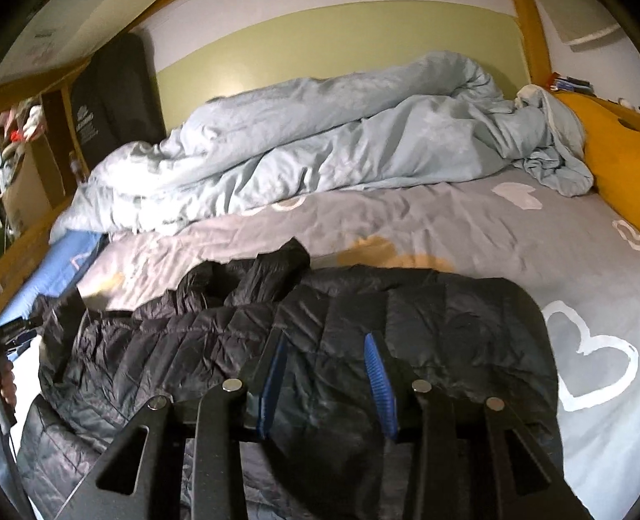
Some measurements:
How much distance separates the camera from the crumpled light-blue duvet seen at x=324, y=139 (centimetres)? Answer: 47.1 centimeters.
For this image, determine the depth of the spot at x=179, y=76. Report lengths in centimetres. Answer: 67.7 centimeters.
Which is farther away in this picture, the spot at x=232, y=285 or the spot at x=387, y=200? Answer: The spot at x=387, y=200.
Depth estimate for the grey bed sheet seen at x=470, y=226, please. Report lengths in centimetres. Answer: 31.5 centimeters.
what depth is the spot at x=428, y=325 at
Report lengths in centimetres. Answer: 16.6 centimeters.
